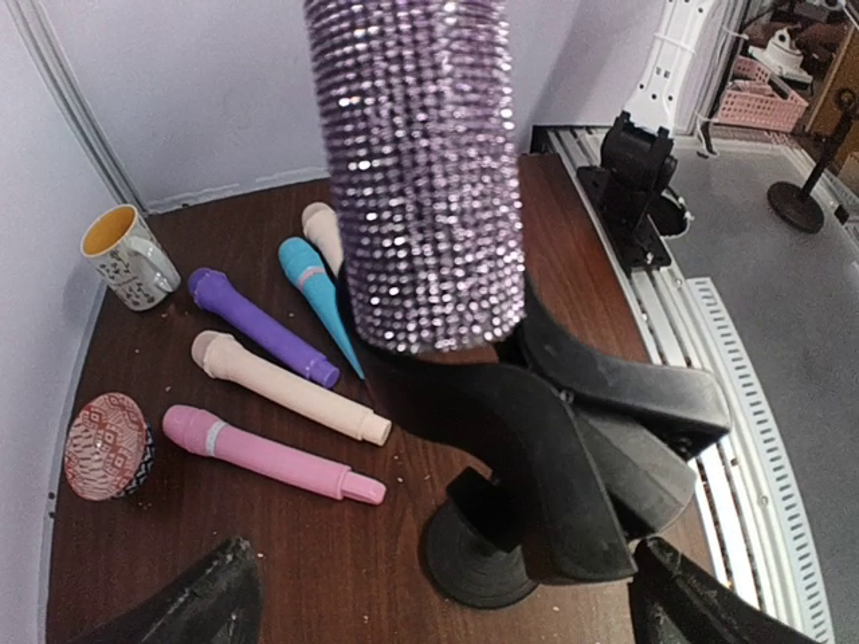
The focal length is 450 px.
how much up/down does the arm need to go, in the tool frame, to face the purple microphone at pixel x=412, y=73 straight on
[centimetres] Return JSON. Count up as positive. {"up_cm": 9.9}
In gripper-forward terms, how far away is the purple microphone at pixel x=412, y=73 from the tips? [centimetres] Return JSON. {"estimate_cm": 1.3}
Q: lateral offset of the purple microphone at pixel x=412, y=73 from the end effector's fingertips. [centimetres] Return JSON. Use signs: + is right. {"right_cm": -0.6}
